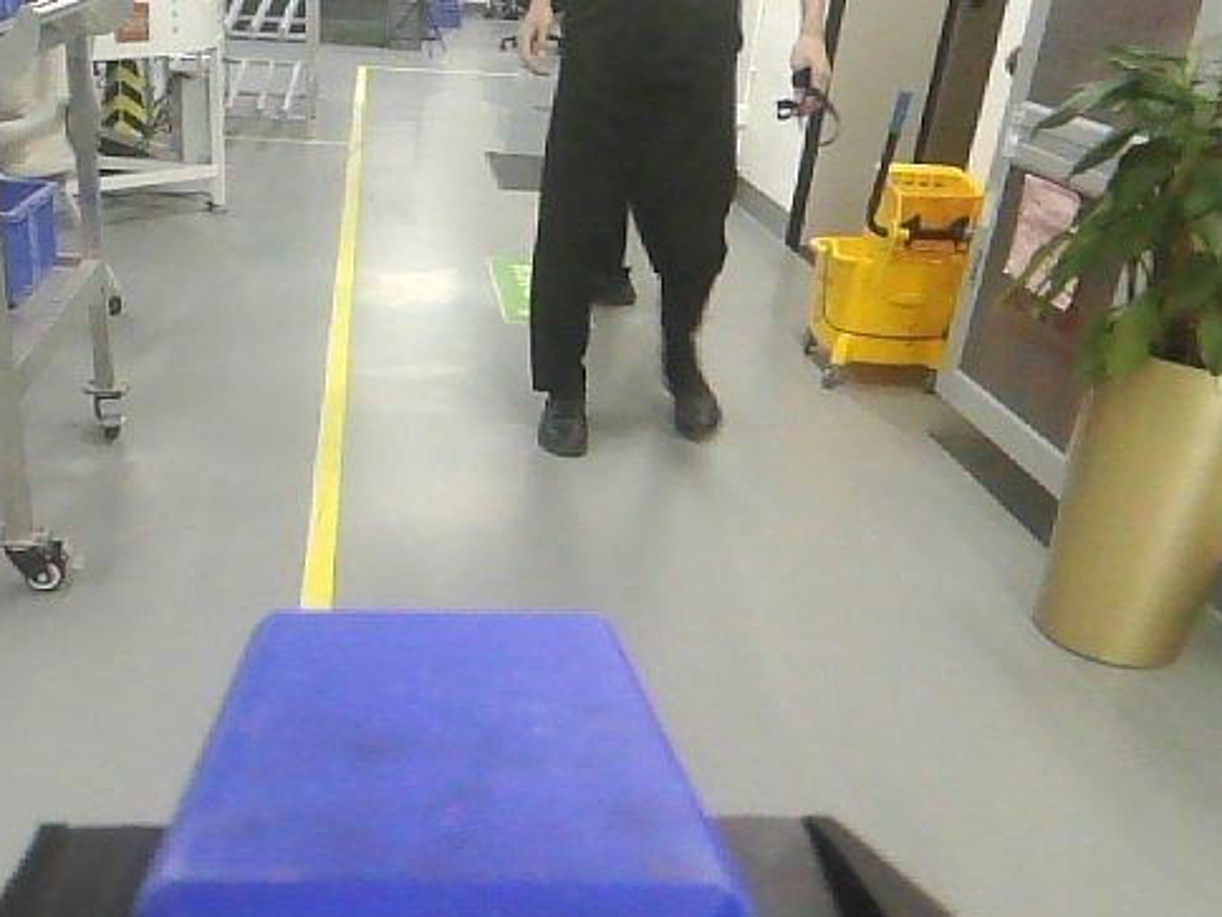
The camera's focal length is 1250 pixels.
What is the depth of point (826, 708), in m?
1.879
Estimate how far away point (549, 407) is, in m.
2.727
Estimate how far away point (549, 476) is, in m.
2.566
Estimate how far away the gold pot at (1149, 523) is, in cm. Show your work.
Real size ≈ 49.2 cm
Endpoints: (1118, 664), (1185, 363)
Apparent size = √((1185 - 1118)² + (664 - 363)²) = 308 px
Distance = focal length · real size / apparent size = 1250 · 49.2 / 308 = 199.7 cm
